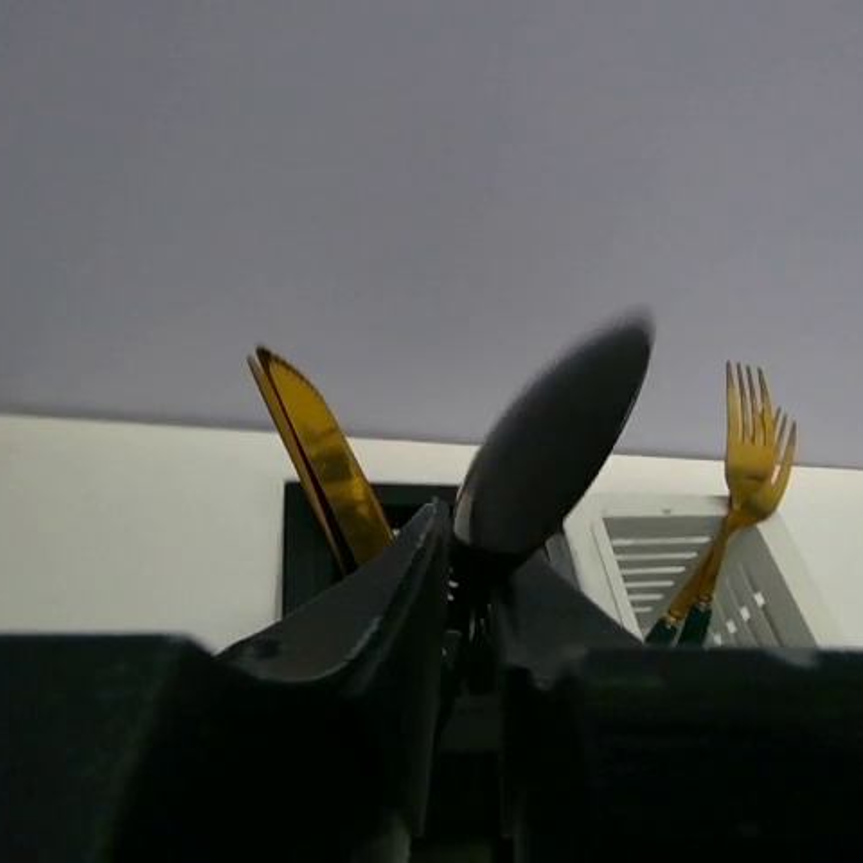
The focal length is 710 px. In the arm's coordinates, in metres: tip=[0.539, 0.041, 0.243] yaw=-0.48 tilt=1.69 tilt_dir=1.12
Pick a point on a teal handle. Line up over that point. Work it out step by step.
Teal handle: at (696, 628)
Where the gripper would land: (355, 846)
Error right in the image ≈ 0.131 m
Error up in the image ≈ 0.074 m
Image right, in the arm's axes = (cos(yaw), sin(yaw)) = (cos(-0.48), sin(-0.48)) = (0.887, -0.462)
Image up, in the arm's axes = (-sin(yaw), cos(yaw)) = (0.462, 0.887)
Move = error right × image right + error up × image up = 0.131 × (0.887, -0.462) + 0.074 × (0.462, 0.887) = (0.150, 0.005) m
Target = tip + move = (0.539, 0.041) + (0.150, 0.005) = (0.689, 0.046) m
Length of the move = √(0.150² + 0.005²) = 0.150 m
Lined up already (within 0.02 m)? 0.150 ≥ 0.02, so no
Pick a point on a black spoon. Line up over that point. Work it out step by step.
Black spoon: at (552, 441)
Where the gripper would land: (355, 846)
Error right in the image ≈ 0.003 m
Error up in the image ≈ -0.022 m (measured parallel to the ground, though from here the point appears above the landing spot)
Image right, in the arm's axes = (cos(yaw), sin(yaw)) = (cos(-0.48), sin(-0.48)) = (0.887, -0.462)
Image up, in the arm's axes = (-sin(yaw), cos(yaw)) = (0.462, 0.887)
Move = error right × image right + error up × image up = 0.003 × (0.887, -0.462) + (-0.022) × (0.462, 0.887) = (-0.008, -0.021) m
Target = tip + move = (0.539, 0.041) + (-0.008, -0.021) = (0.531, 0.020) m
Length of the move = √((-0.008)² + (-0.021)²) = 0.022 m
Lined up already (within 0.02 m)? 0.022 ≥ 0.02, so no
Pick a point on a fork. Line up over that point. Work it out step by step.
Fork: at (752, 441)
Where the gripper would land: (355, 846)
Error right in the image ≈ 0.132 m
Error up in the image ≈ 0.122 m
Image right, in the arm's axes = (cos(yaw), sin(yaw)) = (cos(-0.48), sin(-0.48)) = (0.887, -0.462)
Image up, in the arm's axes = (-sin(yaw), cos(yaw)) = (0.462, 0.887)
Move = error right × image right + error up × image up = 0.132 × (0.887, -0.462) + 0.122 × (0.462, 0.887) = (0.173, 0.047) m
Target = tip + move = (0.539, 0.041) + (0.173, 0.047) = (0.712, 0.088) m
Length of the move = √(0.173² + 0.047²) = 0.179 m
Lined up already (within 0.02 m)? 0.179 ≥ 0.02, so no
